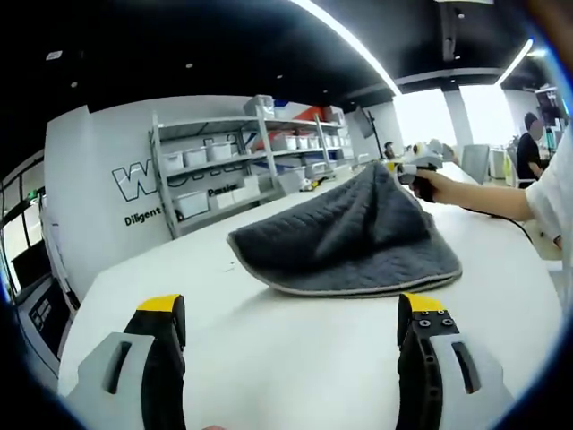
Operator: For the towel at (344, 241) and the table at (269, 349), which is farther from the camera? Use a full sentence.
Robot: Measured from the camera, the farther of the towel at (344, 241) and the table at (269, 349) is the towel.
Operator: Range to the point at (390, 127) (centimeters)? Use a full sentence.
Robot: The estimated depth of the point at (390, 127) from the camera is 510 cm.
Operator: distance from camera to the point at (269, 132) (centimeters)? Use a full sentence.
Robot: The distance from the camera to the point at (269, 132) is 345 cm.
